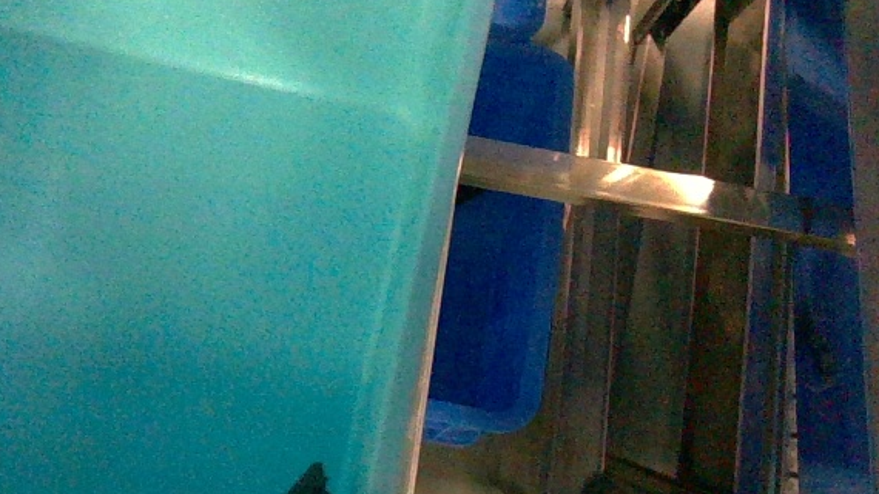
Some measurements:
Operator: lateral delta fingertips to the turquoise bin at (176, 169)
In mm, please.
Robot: To be in line with the turquoise bin at (176, 169), the fingertips should slide 75 mm to the left.
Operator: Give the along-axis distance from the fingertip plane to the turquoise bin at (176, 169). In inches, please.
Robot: Looking down the gripper's axis, the fingertips are behind the turquoise bin at (176, 169) by 4.1 in.
